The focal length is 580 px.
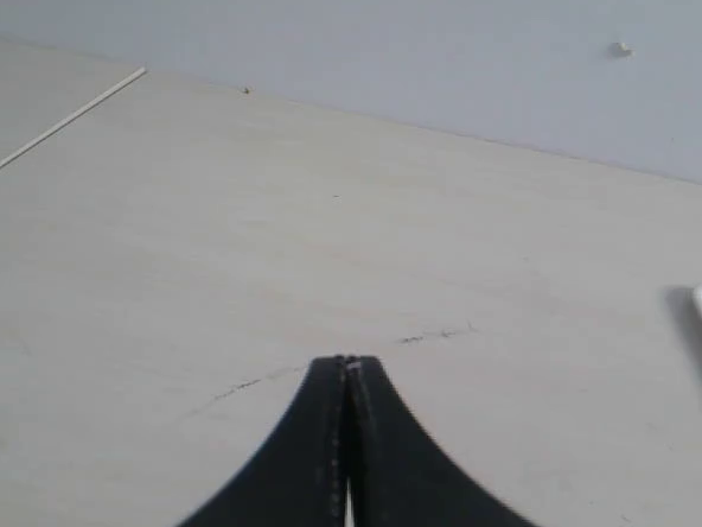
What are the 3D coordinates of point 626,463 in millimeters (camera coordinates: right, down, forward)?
(151, 109, 330)

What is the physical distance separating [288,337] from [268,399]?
0.163 ft

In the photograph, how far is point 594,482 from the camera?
31.7 centimetres

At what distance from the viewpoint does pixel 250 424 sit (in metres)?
0.315

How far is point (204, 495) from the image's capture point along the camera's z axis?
0.920 feet

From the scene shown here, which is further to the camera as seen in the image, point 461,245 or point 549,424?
point 461,245

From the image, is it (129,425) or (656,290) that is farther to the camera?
(656,290)

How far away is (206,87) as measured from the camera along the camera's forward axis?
672 millimetres

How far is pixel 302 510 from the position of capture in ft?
0.221

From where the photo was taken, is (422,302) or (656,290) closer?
(422,302)

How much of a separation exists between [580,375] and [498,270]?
10.8 centimetres

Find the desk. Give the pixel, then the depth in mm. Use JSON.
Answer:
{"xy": [199, 247], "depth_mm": 429}

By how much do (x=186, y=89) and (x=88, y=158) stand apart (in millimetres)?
188

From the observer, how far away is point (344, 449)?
95 mm

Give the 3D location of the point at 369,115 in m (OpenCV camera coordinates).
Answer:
(0.021, -0.170, 0.667)

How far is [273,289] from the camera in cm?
40.4

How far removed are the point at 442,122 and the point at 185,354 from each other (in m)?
0.430

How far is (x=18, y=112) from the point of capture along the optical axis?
55.8 centimetres
